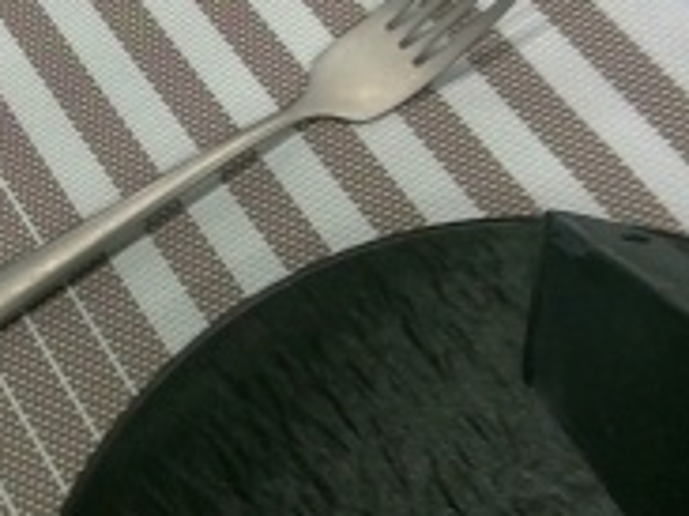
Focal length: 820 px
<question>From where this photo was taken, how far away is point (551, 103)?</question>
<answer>0.210 m</answer>
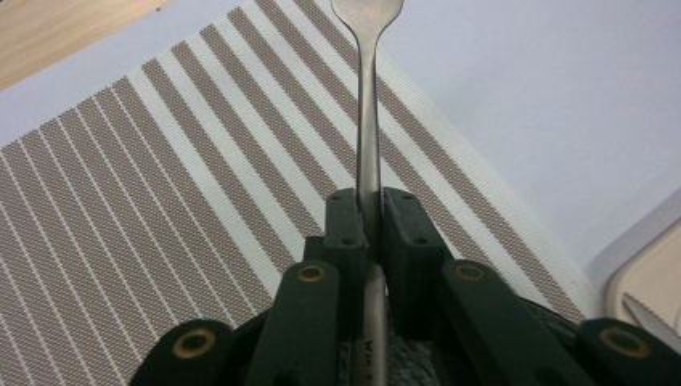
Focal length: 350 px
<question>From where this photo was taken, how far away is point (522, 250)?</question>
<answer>0.204 m</answer>
